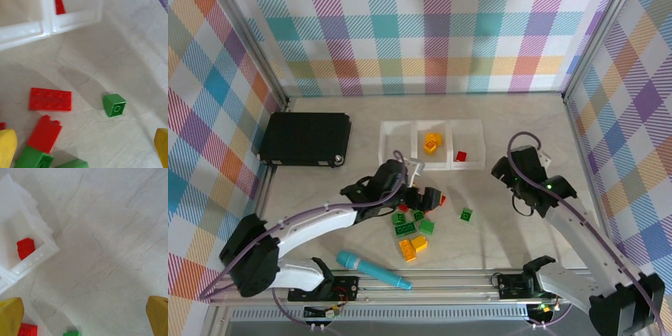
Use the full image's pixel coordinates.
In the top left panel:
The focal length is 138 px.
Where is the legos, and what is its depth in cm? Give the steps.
Location: (50, 99)
Opposite edges: (29, 98), (71, 100)
Size in the image = √((71 − 29)² + (100 − 98)²) = 42 px
True size ≈ 6.2 cm
Distance = focal length × true size ÷ size in the image = 138 × 6.2 ÷ 42 = 20.4 cm
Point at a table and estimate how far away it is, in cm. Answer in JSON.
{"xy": [131, 63], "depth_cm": 33.4}
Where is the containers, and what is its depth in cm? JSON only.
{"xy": [12, 35], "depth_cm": 18.9}
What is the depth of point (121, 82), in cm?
30.1
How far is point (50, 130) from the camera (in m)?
0.18
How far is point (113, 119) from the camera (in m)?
0.27
